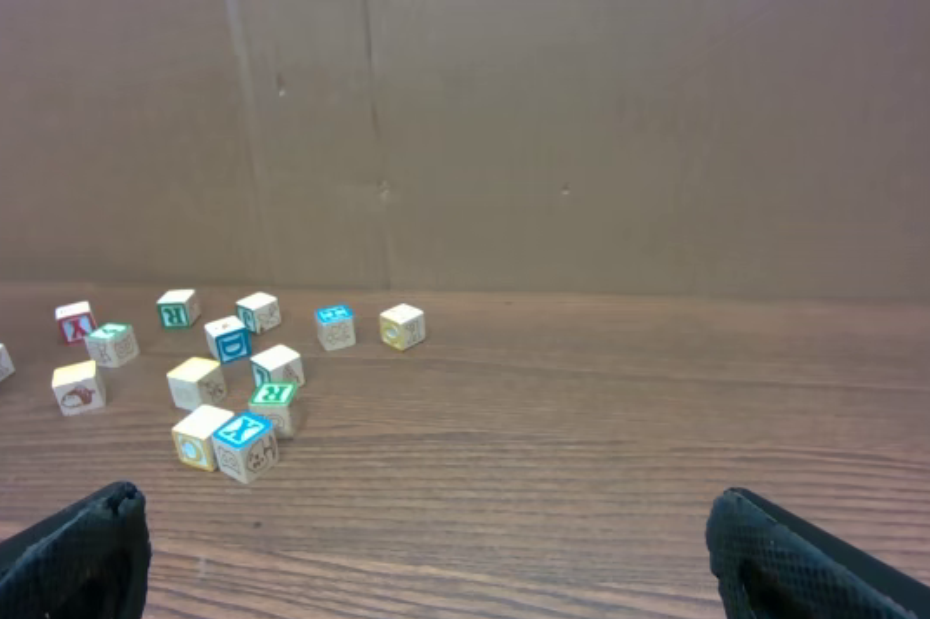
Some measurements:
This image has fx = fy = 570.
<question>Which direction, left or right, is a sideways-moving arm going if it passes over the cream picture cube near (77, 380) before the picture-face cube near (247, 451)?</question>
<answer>Right.</answer>
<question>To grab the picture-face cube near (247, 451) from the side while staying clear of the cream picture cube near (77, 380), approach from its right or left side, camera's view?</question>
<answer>Right.</answer>
